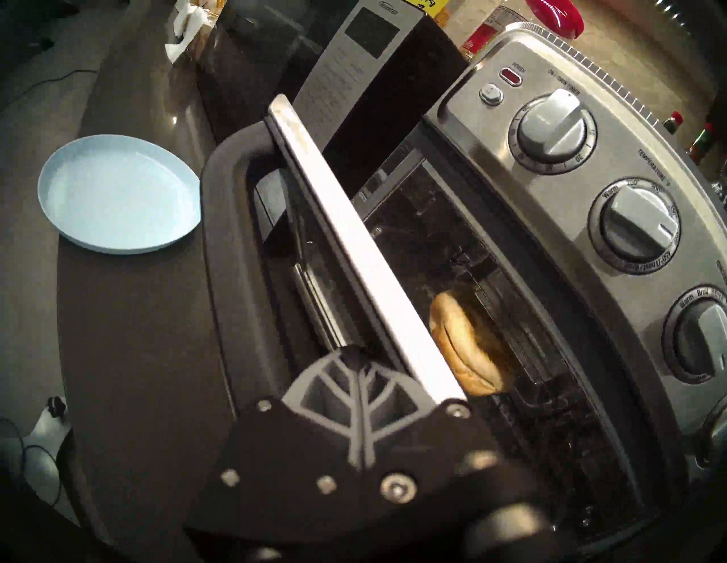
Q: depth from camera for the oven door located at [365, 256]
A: 4.1 in
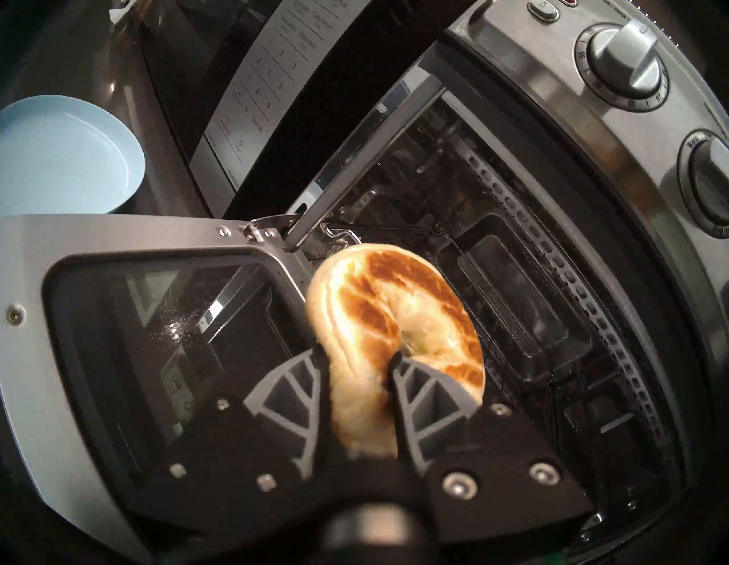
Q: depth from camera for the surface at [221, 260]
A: 6.8 in
